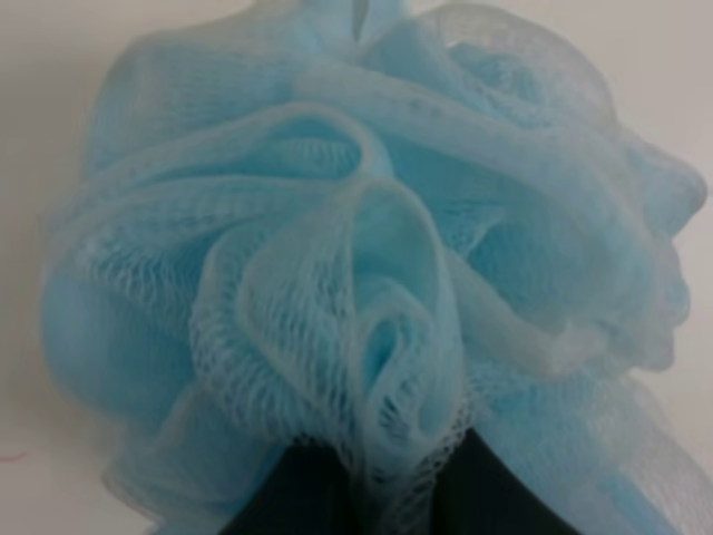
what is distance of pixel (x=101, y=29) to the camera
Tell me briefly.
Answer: The camera depth at pixel (x=101, y=29) is 8.0 inches.
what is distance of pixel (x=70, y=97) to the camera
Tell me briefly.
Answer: The camera depth at pixel (x=70, y=97) is 8.1 inches.
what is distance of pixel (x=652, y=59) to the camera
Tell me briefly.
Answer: The camera depth at pixel (x=652, y=59) is 8.5 inches.
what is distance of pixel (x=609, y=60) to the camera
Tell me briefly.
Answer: The camera depth at pixel (x=609, y=60) is 8.5 inches.
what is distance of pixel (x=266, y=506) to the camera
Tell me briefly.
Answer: The camera depth at pixel (x=266, y=506) is 3.1 inches.
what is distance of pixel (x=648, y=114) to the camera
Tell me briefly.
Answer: The camera depth at pixel (x=648, y=114) is 8.6 inches.
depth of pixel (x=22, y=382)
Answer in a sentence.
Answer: Seen from the camera, pixel (x=22, y=382) lies at a depth of 8.8 inches.
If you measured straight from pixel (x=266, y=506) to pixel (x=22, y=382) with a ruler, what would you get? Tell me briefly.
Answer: The distance from pixel (x=266, y=506) to pixel (x=22, y=382) is 6.9 inches.
